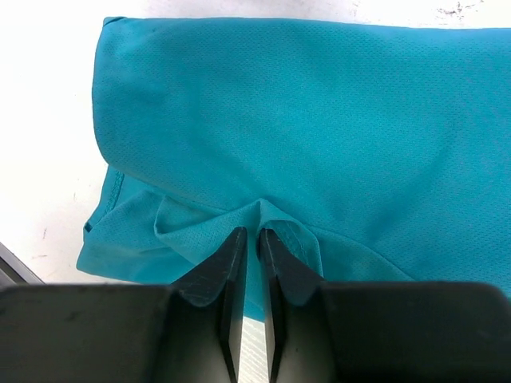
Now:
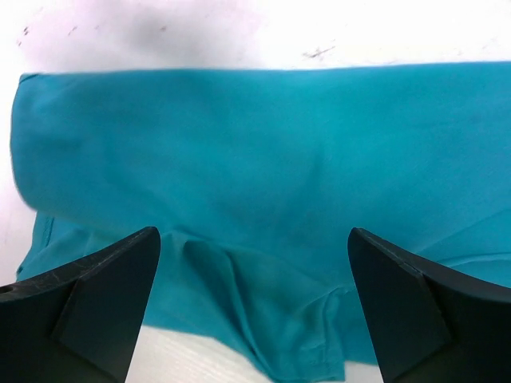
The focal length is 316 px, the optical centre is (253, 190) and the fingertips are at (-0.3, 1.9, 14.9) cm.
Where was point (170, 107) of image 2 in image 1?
[269, 63]
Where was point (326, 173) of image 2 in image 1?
[455, 161]
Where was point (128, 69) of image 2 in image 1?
[218, 17]
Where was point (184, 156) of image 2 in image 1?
[280, 123]
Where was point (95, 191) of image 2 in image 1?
[174, 151]
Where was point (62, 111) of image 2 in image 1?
[146, 59]
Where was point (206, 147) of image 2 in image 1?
[307, 114]
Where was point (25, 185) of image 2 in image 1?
[104, 137]
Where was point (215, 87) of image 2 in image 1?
[325, 43]
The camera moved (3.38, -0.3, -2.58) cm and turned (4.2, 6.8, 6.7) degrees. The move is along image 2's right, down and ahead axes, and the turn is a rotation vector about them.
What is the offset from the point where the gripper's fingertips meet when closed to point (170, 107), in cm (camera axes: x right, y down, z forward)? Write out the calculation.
Match in image 1: (269, 63)
Lens distortion: small
With the camera's turn undone = (269, 63) rotated by (-4.2, -6.8, -6.7) degrees = (218, 90)
Disparity in x = 218 - 170 = 48 px
Pixels from centre = 218 - 253 = -35 px
Depth = (focal length * move right - pixels from centre * move ahead) / disparity = (316 * 3.38 - (-35) * (-2.58)) / 48 = (1068.08 - 90.3) / 48 = 977.78 / 48 = 20.4 cm
Right of the camera = (x - centre x) * depth / focal length = (170 - 253) * 20.4 / 316 = -5.4 cm
Down from the camera = (y - centre y) * depth / focal length = (107 - 190) * 20.4 / 316 = -5.4 cm
Offset = (right, down, depth) - fingertips = (-5.4, -5.4, 20.4) - (-0.3, 1.9, 14.9) = (-5.1, -7.3, 5.5) cm
Is that point where the fingertips would close? no
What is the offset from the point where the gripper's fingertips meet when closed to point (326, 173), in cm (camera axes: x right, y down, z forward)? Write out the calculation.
Match in image 1: (455, 161)
Lens distortion: small
With the camera's turn undone = (455, 161) rotated by (-4.2, -6.8, -6.7) degrees = (402, 166)
Disparity in x = 402 - 326 = 76 px
Pixels from centre = 402 - 253 = 149 px
Depth = (focal length * move right - pixels from centre * move ahead) / disparity = (316 * 3.38 - 149 * (-2.58)) / 76 = (1068.08 - (-384.42)) / 76 = 1452.5 / 76 = 19.1 cm
Right of the camera = (x - centre x) * depth / focal length = (326 - 253) * 19.1 / 316 = 4.4 cm
Down from the camera = (y - centre y) * depth / focal length = (173 - 190) * 19.1 / 316 = -1.0 cm
Offset = (right, down, depth) - fingertips = (4.4, -1.0, 19.1) - (-0.3, 1.9, 14.9) = (4.7, -2.9, 4.2) cm
Is that point where the fingertips would close? no
